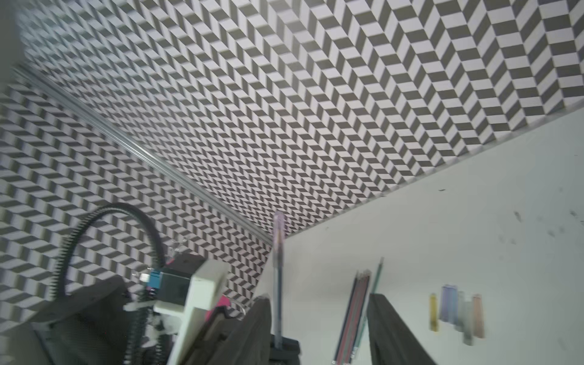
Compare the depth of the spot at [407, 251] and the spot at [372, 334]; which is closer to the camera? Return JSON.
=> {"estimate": "spot at [372, 334]"}
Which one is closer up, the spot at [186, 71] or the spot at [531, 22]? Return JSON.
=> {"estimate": "spot at [531, 22]"}
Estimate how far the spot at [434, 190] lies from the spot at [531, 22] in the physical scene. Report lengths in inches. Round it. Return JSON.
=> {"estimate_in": 11}
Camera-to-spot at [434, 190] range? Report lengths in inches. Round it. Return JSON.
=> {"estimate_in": 18}
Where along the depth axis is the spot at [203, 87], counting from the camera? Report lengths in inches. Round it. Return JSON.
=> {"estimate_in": 20}
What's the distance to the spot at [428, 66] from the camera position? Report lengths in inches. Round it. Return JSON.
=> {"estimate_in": 15}
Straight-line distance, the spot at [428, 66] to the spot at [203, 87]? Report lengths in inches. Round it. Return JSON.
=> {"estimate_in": 19}
